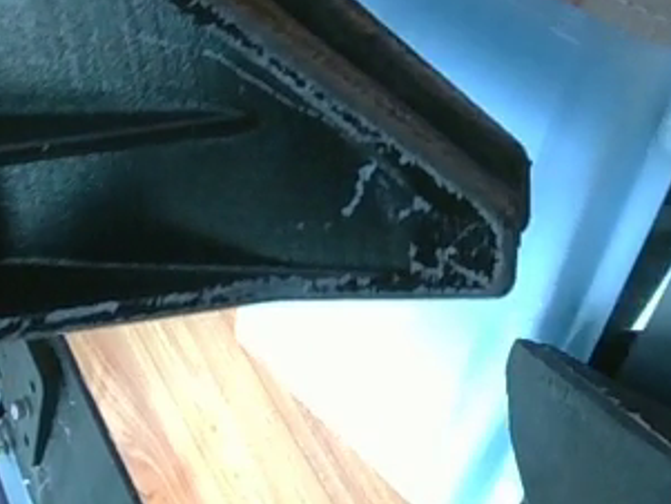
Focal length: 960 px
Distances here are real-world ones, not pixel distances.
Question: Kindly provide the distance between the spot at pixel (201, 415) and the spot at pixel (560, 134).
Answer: about 175 millimeters

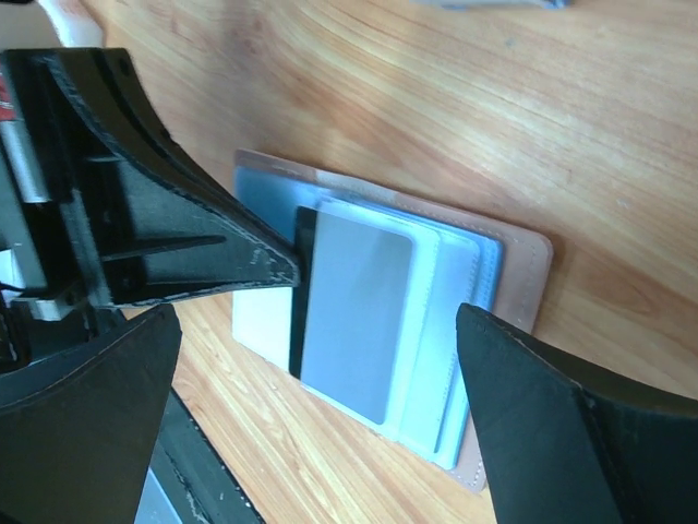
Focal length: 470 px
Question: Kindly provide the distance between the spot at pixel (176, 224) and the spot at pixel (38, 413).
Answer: about 121 millimeters

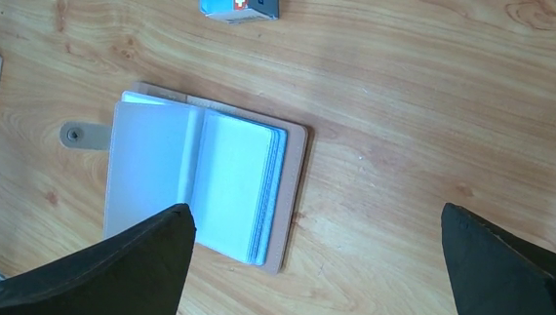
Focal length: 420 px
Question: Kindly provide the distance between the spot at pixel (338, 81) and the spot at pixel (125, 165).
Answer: about 166 millimeters

